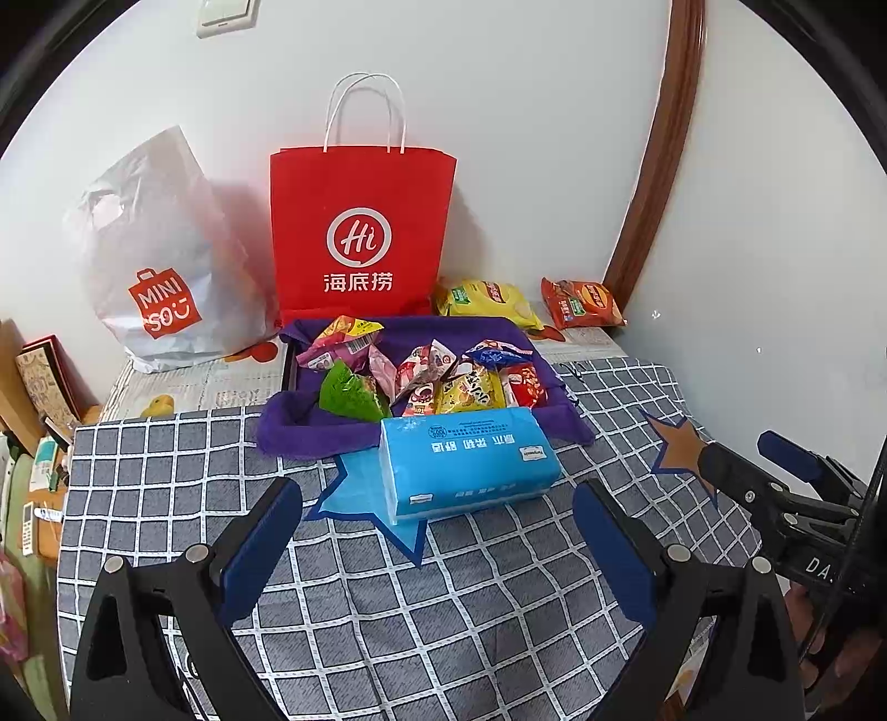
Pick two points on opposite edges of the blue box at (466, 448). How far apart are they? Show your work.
Actual size ≈ 9.2 cm
Edges: (461, 412), (476, 509)
Apparent size = √((476 - 461)² + (509 - 412)²) = 98 px
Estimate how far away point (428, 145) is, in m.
0.426
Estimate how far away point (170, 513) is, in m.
0.241
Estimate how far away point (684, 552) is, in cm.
6.1
